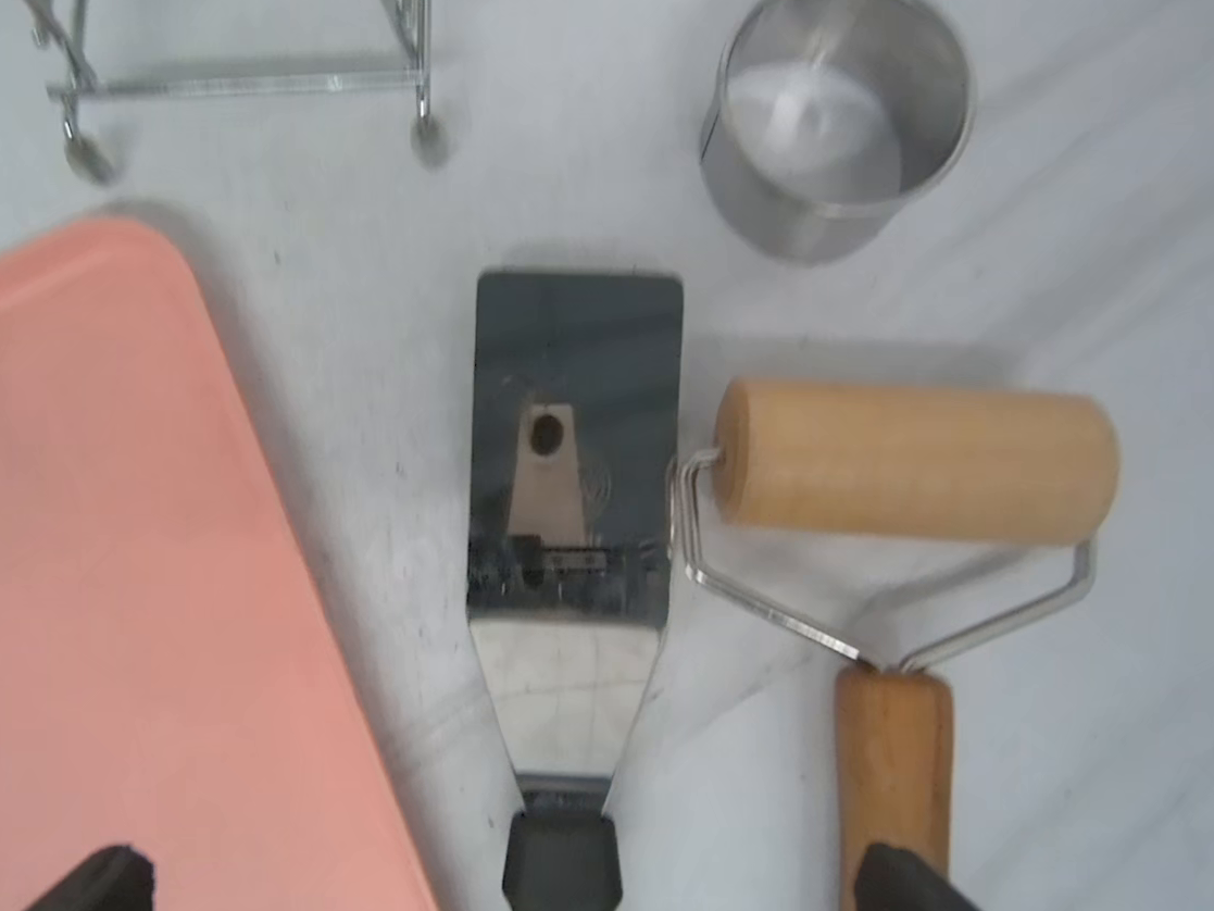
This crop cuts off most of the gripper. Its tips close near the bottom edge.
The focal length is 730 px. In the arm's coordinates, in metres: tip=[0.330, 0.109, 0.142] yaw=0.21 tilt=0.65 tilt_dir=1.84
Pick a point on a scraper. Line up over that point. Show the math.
Scraper: pixel (573, 427)
Where the gripper would land: (533, 742)
Offset right in the picture: about 0.012 m
Offset up in the picture: about 0.086 m
Picture right, in the arm's axes = (cos(yaw), sin(yaw)) = (cos(0.21), sin(0.21)) = (0.978, 0.208)
Picture up, in the arm's axes = (-sin(yaw), cos(yaw)) = (-0.208, 0.978)
Move = offset right * picture right + offset up * picture up = 0.012 * (0.978, 0.208) + 0.086 * (-0.208, 0.978) = (-0.006, 0.087) m
Goal = tip + move = (0.330, 0.109) + (-0.006, 0.087) = (0.324, 0.196) m
Length of the move = sqrt((-0.006)^2 + 0.087^2) = 0.087 m
Already lined up (within 0.02 m)? 0.087 >= 0.02, so no
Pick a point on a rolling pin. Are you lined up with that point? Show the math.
Rolling pin: pixel (834, 459)
Where the gripper would land: (533, 742)
Offset right in the picture: about 0.078 m
Offset up in the picture: about 0.071 m
Picture right, in the arm's axes = (cos(yaw), sin(yaw)) = (cos(0.21), sin(0.21)) = (0.978, 0.208)
Picture up, in the arm's axes = (-sin(yaw), cos(yaw)) = (-0.208, 0.978)
Move = offset right * picture right + offset up * picture up = 0.078 * (0.978, 0.208) + 0.071 * (-0.208, 0.978) = (0.062, 0.086) m
Goal = tip + move = (0.330, 0.109) + (0.062, 0.086) = (0.392, 0.195) m
Length of the move = sqrt(0.062^2 + 0.086^2) = 0.106 m
Lined up (within 0.02 m)? 0.106 >= 0.02, so no
